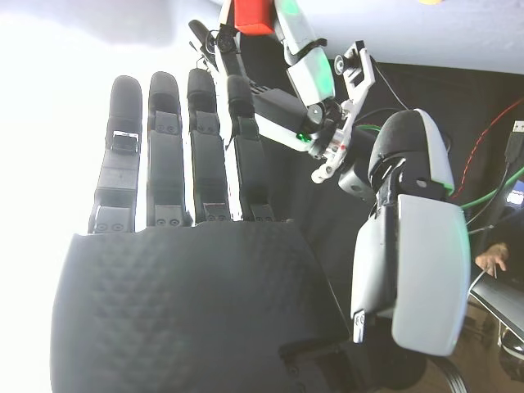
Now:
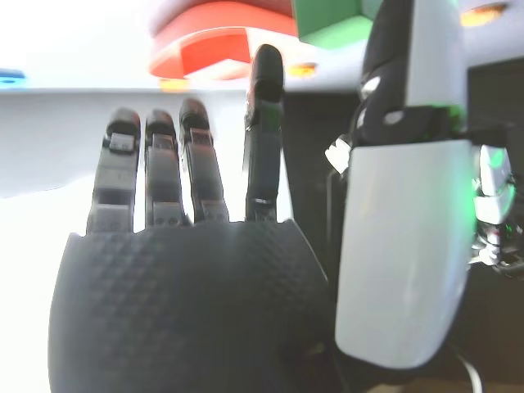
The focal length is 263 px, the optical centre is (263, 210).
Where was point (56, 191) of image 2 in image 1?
out of view
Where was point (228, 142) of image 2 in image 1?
[186, 51]
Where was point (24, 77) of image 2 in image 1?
out of view
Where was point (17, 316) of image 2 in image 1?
out of view
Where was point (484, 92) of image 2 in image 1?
[411, 89]
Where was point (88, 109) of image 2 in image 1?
out of view
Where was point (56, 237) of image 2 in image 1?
out of view
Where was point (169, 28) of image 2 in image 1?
out of view
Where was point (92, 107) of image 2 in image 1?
out of view
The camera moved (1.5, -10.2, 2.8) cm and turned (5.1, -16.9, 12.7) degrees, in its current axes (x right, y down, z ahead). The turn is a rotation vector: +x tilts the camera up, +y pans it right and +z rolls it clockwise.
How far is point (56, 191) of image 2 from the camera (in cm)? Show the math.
Match in image 1: out of view, so can't triangulate
Estimated depth ≈ 36.1 cm
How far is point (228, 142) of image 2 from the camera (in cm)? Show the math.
Match in image 1: (186, 51)
Lens distortion: too large to triangulate
Estimated depth ≈ 51.5 cm
